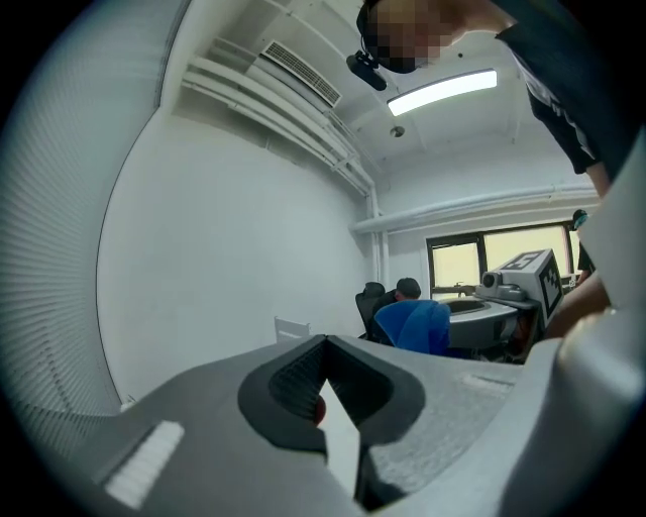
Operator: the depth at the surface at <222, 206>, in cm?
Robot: About 102.4 centimetres from the camera.
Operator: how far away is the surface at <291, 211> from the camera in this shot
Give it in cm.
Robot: Looks like 152.6 centimetres.
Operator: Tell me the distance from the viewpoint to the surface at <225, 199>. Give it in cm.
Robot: The depth is 104.1 centimetres.
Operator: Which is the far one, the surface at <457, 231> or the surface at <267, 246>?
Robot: The farther one is the surface at <457, 231>.
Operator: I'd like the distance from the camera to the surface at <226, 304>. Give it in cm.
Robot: Roughly 99.7 centimetres.
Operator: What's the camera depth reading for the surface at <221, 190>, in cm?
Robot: Maybe 101.5 centimetres.
